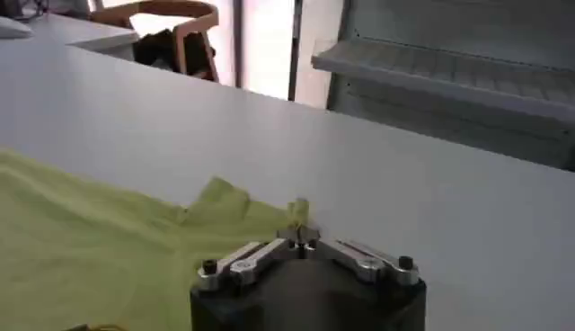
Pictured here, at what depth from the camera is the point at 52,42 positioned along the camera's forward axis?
2.116 feet

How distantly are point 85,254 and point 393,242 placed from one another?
222mm

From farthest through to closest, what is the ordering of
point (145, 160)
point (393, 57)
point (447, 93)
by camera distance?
point (393, 57) → point (447, 93) → point (145, 160)

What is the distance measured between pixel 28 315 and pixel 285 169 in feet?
0.70

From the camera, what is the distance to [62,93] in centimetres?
42.2

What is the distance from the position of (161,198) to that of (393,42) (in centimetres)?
116.5

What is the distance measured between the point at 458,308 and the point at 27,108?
1.673 feet

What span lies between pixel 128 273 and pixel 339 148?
0.24 m

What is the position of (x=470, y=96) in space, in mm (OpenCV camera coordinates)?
(486, -202, 801)

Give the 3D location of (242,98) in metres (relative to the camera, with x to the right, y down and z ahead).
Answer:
(-0.074, -0.110, 0.451)

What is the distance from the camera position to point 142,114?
383 mm

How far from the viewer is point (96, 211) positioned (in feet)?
0.77

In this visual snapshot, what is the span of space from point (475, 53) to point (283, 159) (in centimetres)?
108.2

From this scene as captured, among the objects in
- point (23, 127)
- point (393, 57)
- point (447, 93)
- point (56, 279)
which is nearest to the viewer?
point (56, 279)

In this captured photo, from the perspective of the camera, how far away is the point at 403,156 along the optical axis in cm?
34.1

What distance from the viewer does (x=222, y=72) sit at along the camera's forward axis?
188.7 cm

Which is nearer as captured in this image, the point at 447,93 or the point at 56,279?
the point at 56,279

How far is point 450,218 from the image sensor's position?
0.849ft

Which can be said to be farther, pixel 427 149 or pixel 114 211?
pixel 427 149

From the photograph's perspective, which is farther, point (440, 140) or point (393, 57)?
point (393, 57)

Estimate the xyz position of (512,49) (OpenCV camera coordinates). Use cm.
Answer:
(75.9, -41.5, 101.0)

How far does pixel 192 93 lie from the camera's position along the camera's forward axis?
0.45 metres

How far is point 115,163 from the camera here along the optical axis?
0.29 metres
